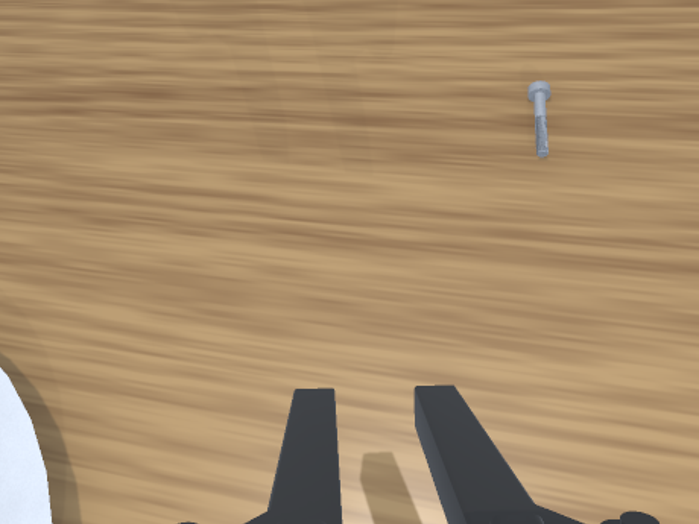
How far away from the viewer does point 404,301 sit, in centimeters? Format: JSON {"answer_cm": 22.0}
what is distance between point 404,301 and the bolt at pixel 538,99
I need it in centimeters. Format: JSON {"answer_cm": 8.6}
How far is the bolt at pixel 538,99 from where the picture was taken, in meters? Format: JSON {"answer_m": 0.239}
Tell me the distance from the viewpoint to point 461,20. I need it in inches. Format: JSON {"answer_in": 10.6}
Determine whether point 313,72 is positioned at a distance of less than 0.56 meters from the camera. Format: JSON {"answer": true}
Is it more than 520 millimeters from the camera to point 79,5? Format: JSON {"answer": false}
